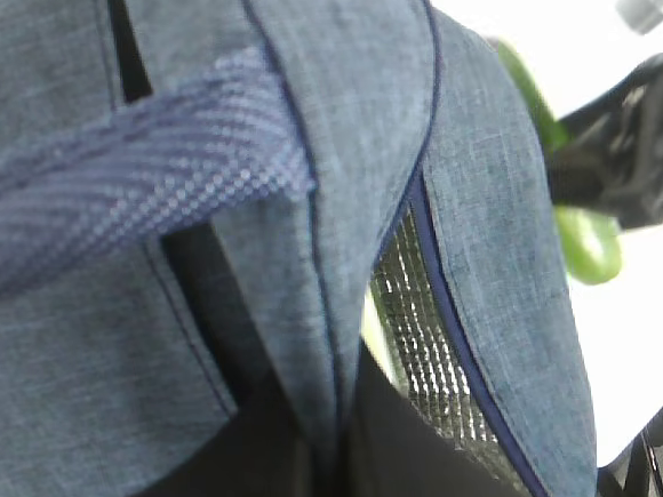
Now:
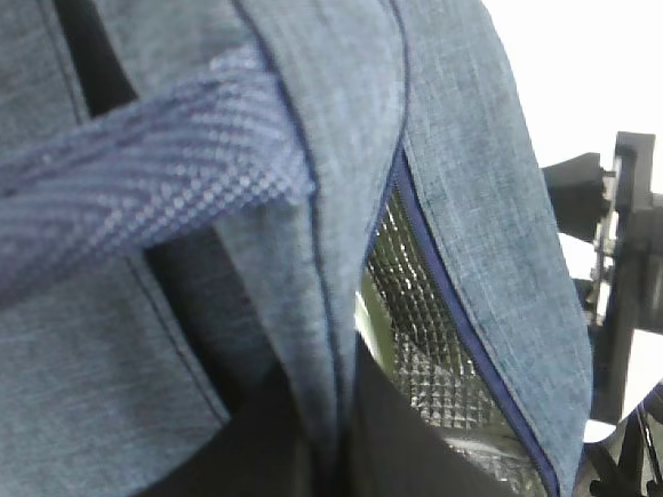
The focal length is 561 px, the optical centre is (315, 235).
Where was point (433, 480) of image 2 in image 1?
on the gripper
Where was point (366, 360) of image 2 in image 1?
on the gripper
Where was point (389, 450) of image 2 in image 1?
on the gripper
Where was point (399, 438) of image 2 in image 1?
on the gripper
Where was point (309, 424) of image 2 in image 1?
on the gripper
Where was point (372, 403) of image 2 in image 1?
on the gripper
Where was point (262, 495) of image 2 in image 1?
on the gripper
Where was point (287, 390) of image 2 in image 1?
on the gripper
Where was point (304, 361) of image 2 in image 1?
moved
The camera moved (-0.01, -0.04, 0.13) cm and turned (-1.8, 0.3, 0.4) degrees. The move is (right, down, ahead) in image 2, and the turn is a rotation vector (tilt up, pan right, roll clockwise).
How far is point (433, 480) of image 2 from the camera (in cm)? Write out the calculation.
In image 1: it moves with the camera, so can't triangulate
Estimated depth ≈ 6.7 cm
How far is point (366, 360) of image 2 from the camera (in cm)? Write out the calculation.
In image 1: it moves with the camera, so can't triangulate
Estimated depth ≈ 10.1 cm
